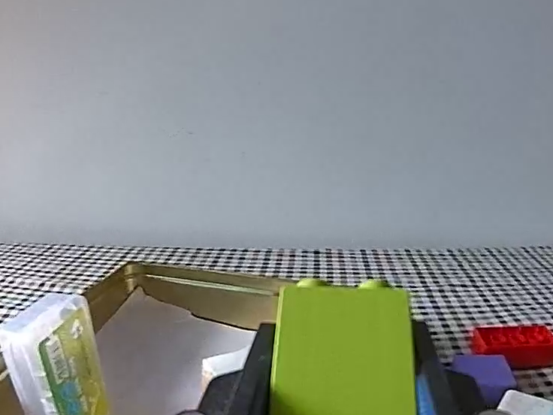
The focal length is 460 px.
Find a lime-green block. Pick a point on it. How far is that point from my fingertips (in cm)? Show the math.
Where the fingertips would meet: at (341, 338), depth: about 13.1 cm
Lime-green block: at (344, 403), depth: about 9.0 cm
Forward = object depth - fingertip depth = 9.0 - 13.1 = -4.1 cm
Right of the fingertips: about 0.1 cm
Down from the fingertips: about 0.4 cm
Total distance = sqrt(forward^2 + right^2 + down^2) = sqrt((-4.1)^2 + 0.1^2 + 0.4^2) = 4.1 cm
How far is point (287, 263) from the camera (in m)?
0.51
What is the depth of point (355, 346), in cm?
9.9
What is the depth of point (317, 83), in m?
0.51
